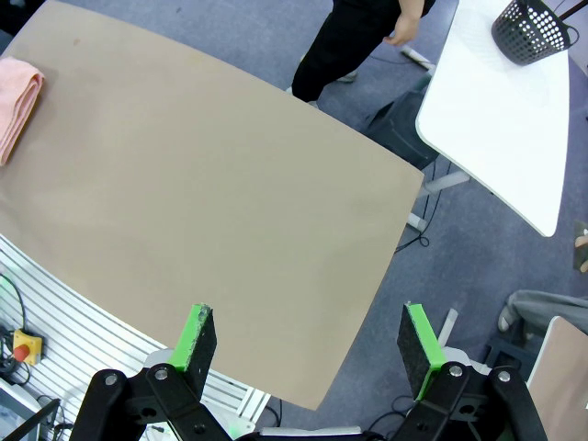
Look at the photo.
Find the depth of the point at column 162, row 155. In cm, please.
64.7 cm
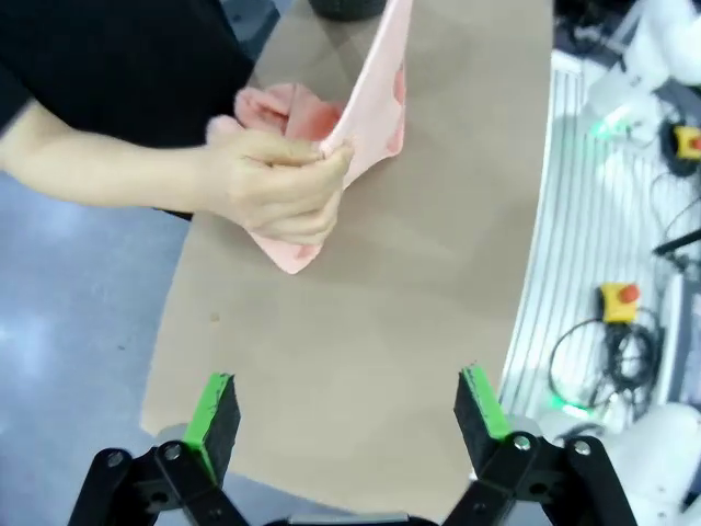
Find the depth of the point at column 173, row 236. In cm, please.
162.7 cm
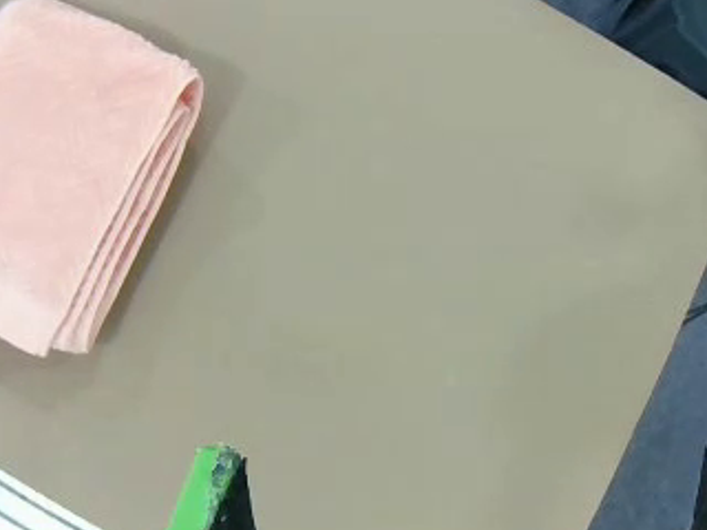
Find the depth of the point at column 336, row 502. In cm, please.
65.5 cm
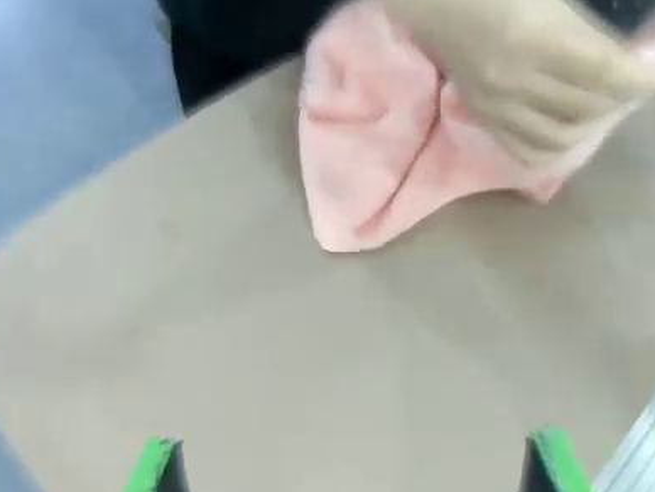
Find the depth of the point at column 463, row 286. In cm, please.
65.2 cm
